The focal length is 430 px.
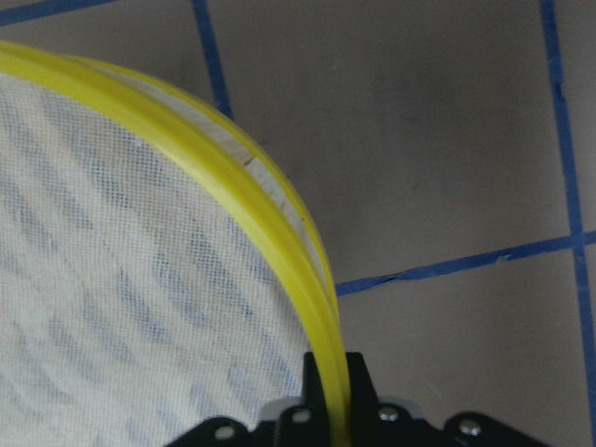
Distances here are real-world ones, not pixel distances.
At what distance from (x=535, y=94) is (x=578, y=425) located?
0.884ft

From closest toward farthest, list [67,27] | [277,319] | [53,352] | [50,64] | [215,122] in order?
1. [50,64]
2. [215,122]
3. [277,319]
4. [53,352]
5. [67,27]

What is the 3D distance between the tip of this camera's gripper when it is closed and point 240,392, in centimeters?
4.2

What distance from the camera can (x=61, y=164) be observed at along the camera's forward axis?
0.16 m

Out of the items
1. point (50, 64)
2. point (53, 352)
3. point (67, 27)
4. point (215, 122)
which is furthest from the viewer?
point (67, 27)

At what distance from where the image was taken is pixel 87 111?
0.478 feet

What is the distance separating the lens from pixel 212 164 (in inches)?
4.56

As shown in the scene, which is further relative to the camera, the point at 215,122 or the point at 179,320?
the point at 179,320

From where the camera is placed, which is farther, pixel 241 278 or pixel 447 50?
pixel 447 50

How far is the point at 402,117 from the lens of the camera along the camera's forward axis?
1.019 feet

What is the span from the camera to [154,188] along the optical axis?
156mm

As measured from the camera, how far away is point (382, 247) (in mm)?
324

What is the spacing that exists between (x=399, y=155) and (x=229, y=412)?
21.1 cm

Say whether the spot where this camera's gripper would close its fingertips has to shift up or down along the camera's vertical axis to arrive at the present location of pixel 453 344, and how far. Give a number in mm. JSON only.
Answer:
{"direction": "down", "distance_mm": 36}

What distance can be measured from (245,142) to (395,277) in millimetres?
211

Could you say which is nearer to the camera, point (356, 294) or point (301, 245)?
point (301, 245)

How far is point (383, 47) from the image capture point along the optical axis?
30.6cm

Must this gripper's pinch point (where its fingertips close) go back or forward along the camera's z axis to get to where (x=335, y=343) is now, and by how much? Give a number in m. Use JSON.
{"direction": "back", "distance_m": 0.030}

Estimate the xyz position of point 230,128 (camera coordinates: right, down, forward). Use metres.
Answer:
(-0.024, -0.033, 0.150)

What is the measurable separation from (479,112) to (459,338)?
6.74 inches

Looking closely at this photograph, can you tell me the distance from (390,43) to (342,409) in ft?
0.85

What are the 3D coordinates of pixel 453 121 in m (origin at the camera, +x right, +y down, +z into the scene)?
(0.110, -0.073, 0.310)

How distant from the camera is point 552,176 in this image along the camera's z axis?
0.32m

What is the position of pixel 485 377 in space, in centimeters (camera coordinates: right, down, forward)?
(14.8, 12.3, 34.4)

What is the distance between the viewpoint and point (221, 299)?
0.559 ft

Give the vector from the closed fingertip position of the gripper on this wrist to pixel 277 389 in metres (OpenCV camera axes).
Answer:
(-0.020, 0.008, 0.012)

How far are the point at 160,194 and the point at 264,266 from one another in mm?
46
